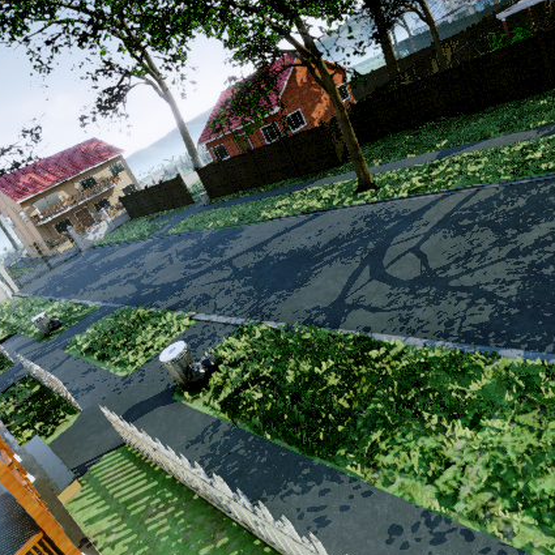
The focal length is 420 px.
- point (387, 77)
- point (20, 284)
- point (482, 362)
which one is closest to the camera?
point (482, 362)

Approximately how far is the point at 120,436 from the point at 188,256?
38.3 feet

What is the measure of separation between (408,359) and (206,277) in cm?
1020

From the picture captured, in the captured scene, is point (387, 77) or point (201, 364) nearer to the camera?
point (201, 364)

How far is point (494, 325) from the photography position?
295 inches

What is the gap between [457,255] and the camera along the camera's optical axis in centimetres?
984

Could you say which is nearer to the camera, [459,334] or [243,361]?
[459,334]

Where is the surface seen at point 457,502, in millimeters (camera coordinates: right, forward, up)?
(2105, 5283, -2577)

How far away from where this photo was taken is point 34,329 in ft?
67.6

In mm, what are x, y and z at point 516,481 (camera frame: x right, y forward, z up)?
(2754, 5188, -2303)

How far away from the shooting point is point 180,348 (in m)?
9.69

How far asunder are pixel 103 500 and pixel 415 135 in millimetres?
18867

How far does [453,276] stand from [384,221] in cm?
458

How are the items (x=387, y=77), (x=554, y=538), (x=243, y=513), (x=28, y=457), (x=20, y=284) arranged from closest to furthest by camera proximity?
(x=554, y=538)
(x=243, y=513)
(x=28, y=457)
(x=20, y=284)
(x=387, y=77)

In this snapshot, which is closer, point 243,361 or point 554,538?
point 554,538

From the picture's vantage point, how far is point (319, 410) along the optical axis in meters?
7.44

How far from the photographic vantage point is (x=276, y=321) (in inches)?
437

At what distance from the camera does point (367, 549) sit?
530 centimetres

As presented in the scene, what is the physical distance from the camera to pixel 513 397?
6.06 m

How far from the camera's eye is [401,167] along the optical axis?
17027 mm

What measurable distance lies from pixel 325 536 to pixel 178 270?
48.2 feet

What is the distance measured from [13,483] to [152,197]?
33.1 meters

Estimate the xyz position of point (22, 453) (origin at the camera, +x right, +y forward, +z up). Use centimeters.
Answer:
(-567, 981, -384)
